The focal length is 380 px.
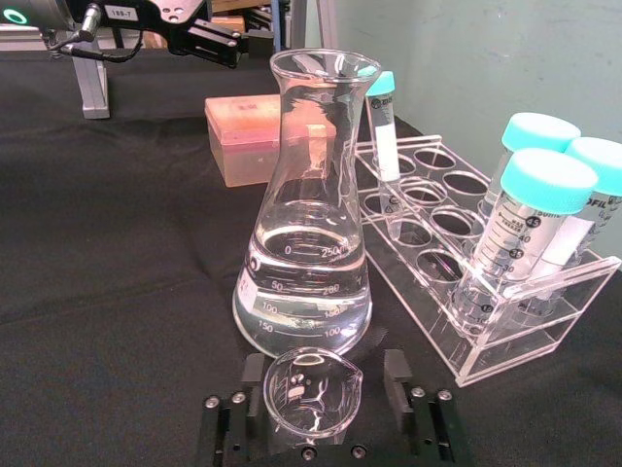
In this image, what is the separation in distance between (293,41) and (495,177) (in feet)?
1.71

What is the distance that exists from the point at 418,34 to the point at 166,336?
1.00 m

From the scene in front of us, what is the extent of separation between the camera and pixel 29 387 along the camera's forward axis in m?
0.19

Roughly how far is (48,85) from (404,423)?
59.5cm

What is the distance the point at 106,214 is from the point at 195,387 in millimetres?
179

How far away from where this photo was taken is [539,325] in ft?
0.67

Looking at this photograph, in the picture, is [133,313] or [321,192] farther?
[133,313]

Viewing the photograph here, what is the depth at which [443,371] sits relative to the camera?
0.721ft

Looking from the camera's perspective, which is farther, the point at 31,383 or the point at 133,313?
the point at 133,313

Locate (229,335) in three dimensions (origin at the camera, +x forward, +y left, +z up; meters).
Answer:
(0.227, 0.047, -0.060)

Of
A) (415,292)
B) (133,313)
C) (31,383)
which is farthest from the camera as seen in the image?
(415,292)

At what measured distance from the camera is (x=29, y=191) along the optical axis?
0.33 meters

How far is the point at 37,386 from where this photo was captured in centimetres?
19.5

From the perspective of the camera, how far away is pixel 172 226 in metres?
0.30

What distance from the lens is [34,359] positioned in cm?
20.7

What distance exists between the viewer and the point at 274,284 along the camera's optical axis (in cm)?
19.2

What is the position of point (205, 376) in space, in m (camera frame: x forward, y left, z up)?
(0.206, 0.056, -0.076)

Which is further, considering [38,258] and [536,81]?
[536,81]

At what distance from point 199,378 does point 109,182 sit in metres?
0.22

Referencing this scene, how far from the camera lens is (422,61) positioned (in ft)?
3.20

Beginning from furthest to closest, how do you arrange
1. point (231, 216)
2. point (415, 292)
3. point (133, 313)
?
point (231, 216)
point (415, 292)
point (133, 313)

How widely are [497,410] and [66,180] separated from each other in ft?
1.23

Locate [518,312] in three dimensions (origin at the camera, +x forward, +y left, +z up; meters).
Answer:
(0.201, -0.110, -0.041)
